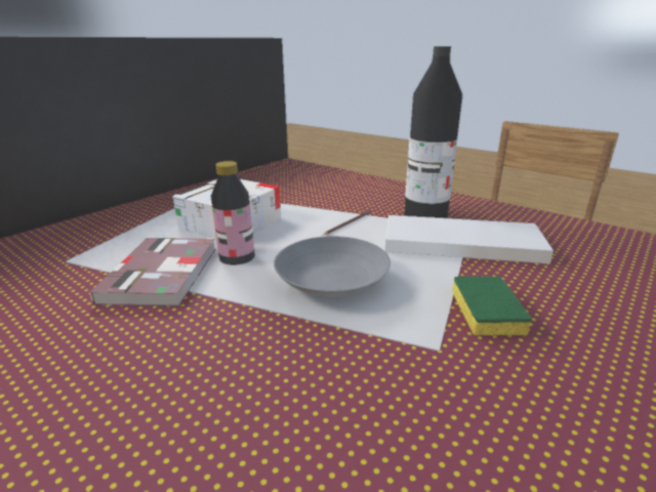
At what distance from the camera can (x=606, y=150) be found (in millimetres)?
1550

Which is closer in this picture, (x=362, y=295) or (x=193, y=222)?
(x=362, y=295)

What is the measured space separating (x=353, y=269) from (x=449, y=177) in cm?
29.2

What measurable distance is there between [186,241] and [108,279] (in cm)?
14.3

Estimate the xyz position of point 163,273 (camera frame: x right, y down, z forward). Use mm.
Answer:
(-237, 39, 600)

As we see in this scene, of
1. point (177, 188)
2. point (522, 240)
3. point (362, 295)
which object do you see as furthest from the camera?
point (177, 188)

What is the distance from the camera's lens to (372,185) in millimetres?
1035

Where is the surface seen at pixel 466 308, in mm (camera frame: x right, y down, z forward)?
(173, 77, 521)

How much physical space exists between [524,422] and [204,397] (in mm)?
307

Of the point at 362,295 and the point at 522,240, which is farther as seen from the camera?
the point at 522,240

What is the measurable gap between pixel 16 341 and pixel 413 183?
0.658 meters

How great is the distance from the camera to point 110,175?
901 millimetres

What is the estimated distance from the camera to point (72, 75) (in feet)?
2.612

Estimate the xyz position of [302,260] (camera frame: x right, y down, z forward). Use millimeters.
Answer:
(-39, 23, 648)

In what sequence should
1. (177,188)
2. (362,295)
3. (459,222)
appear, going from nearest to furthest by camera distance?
1. (362,295)
2. (459,222)
3. (177,188)

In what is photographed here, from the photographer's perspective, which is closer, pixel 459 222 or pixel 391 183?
pixel 459 222

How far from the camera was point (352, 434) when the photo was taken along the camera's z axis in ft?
1.233

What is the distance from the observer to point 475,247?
0.667 metres

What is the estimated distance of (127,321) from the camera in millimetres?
533

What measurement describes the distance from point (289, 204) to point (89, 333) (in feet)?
1.628

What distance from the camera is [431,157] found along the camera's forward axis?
2.496 feet

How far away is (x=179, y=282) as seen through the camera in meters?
0.576

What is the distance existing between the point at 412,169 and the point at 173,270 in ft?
1.522
